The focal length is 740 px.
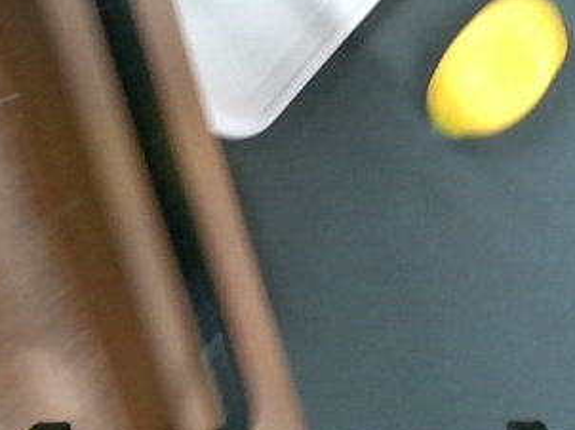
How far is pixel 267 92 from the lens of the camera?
44.6 centimetres

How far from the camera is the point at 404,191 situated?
1.436ft

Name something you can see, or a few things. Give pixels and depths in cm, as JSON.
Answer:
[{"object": "handle", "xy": [153, 149], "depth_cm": 21.0}]

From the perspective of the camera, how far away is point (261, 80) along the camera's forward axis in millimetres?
445

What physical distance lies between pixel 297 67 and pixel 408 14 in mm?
73

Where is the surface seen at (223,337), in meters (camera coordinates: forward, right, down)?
(0.225, -0.019, 0.037)

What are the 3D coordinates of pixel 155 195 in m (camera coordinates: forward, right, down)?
(0.218, -0.039, -0.006)

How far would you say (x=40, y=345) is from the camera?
187 mm

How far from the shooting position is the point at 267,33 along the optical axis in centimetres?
43.5

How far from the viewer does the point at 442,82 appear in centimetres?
38.2

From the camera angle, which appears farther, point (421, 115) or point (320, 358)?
point (320, 358)

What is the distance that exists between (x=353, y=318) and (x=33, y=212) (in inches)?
12.14

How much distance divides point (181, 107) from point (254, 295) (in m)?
0.083

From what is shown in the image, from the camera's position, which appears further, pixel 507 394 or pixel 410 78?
pixel 507 394

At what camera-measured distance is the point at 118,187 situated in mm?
224

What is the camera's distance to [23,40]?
0.654 ft

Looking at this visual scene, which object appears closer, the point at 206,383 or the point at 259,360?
the point at 206,383

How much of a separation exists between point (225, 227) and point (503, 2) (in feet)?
0.645
